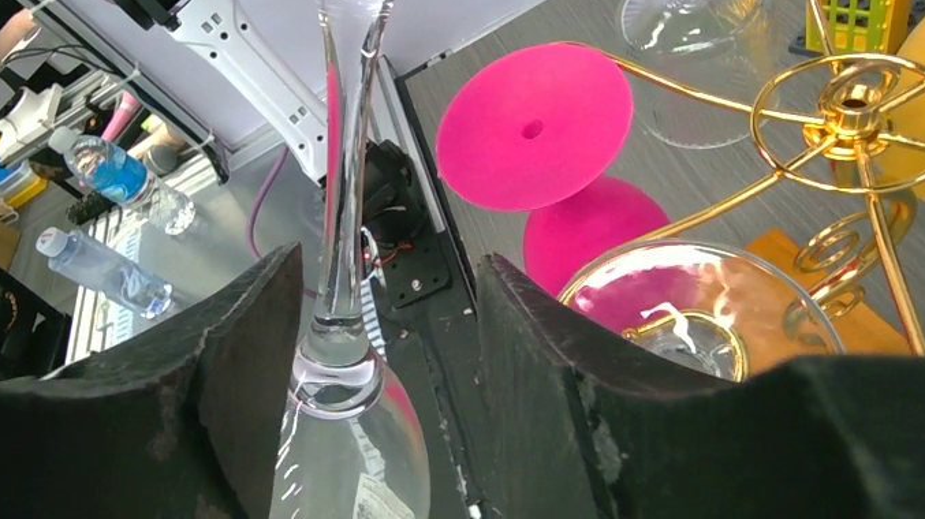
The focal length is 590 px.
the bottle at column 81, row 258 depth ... 708 millimeters
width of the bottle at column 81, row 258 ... 53 millimeters
